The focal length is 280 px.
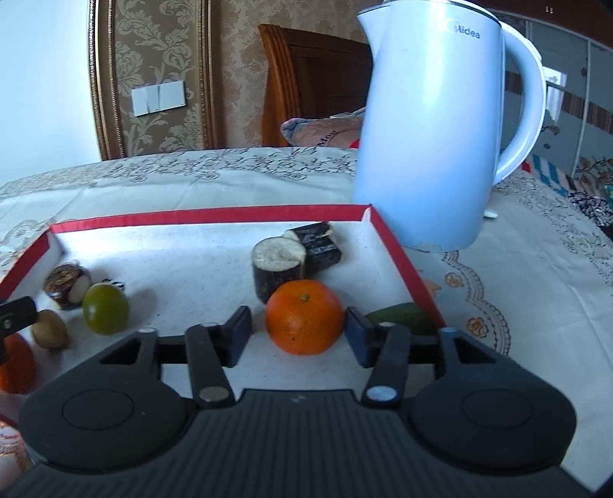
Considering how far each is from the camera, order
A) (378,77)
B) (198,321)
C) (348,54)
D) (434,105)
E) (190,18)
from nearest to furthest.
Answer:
1. (198,321)
2. (434,105)
3. (378,77)
4. (190,18)
5. (348,54)

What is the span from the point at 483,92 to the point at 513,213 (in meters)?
0.215

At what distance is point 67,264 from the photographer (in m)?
0.177

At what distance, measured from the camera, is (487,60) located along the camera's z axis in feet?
0.532

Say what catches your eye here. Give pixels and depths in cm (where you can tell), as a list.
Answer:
- green stem button (304, 297): 14.3 cm
- pale blue electric kettle (433, 123): 20.2 cm
- dark green fruit (402, 317)

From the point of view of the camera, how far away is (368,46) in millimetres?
1264

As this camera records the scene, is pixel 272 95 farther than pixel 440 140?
Yes

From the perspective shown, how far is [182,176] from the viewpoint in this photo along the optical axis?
1.271 feet

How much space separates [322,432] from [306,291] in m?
0.099

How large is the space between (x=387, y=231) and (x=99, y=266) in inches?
9.69

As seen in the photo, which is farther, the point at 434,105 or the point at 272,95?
the point at 272,95

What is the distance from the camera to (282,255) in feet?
0.578

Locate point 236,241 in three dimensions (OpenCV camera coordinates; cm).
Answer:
(-4.9, 0.0, 23.1)

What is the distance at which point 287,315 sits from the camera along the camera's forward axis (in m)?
0.139

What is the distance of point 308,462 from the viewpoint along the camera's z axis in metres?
0.038

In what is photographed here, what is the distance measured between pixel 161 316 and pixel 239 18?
3.659 ft

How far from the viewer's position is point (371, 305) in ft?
0.606

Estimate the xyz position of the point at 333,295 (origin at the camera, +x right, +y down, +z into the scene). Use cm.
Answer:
(1.9, 2.7, 14.6)
